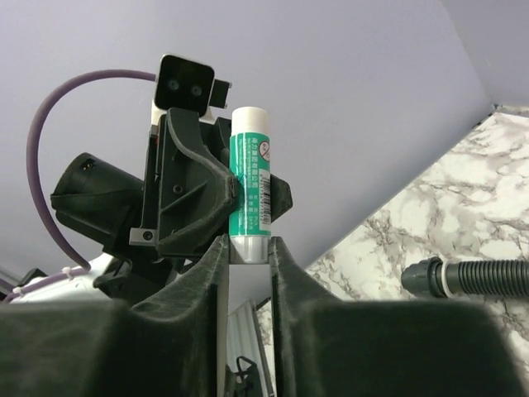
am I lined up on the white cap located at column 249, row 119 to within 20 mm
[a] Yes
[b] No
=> b
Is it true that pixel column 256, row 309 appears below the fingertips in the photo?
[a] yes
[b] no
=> a
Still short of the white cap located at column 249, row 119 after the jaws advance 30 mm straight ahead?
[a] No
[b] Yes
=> b
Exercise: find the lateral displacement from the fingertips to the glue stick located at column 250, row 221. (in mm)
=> 1 mm to the left.
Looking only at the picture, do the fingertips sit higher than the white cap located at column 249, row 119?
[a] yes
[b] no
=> b
